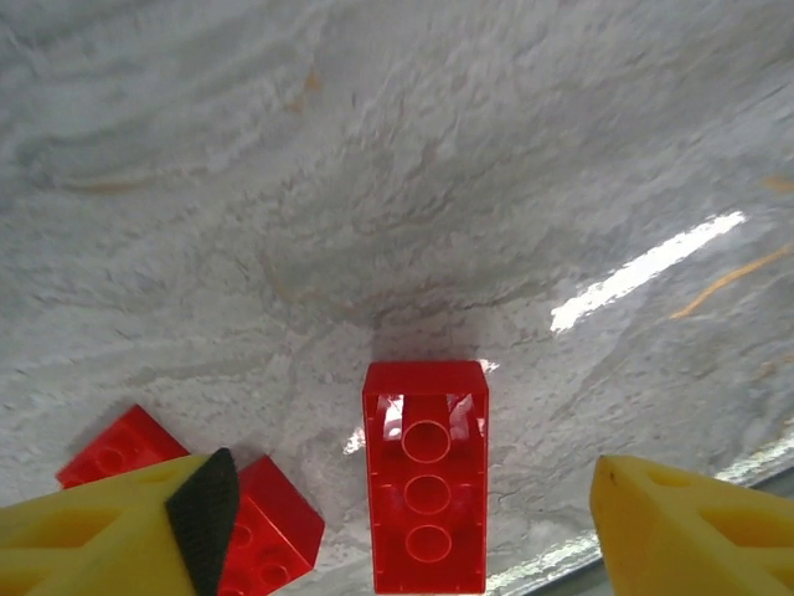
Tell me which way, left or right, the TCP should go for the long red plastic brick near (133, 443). Left
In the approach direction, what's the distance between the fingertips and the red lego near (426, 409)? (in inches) 1in
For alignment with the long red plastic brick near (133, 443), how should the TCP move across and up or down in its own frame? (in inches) 3in to the left; 1in down
